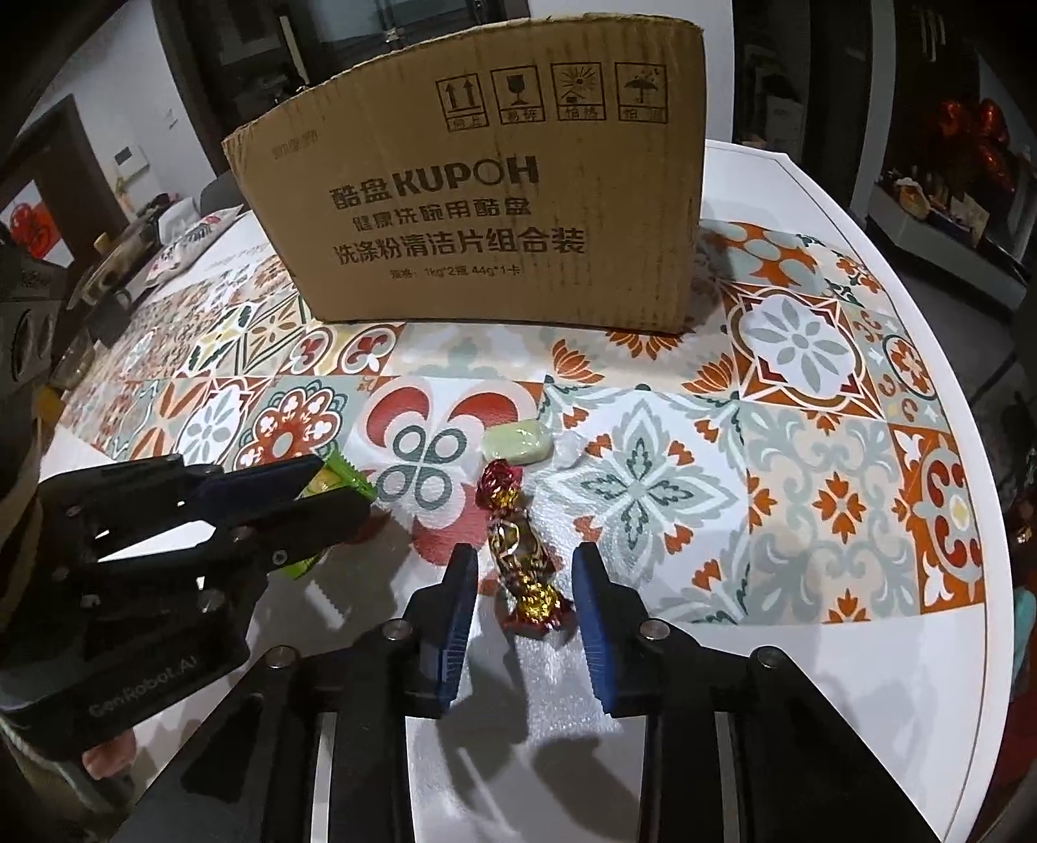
To place the pale green candy at column 524, row 443 at the brown cardboard box at column 509, row 171, would a person move it down or up in the picture? Up.
In the image, is the red-gold foil candy at column 542, row 610 up or down from the brown cardboard box at column 509, row 171? Down.
In terms of width, is the pale green candy at column 524, row 443 larger than 4cm? No.
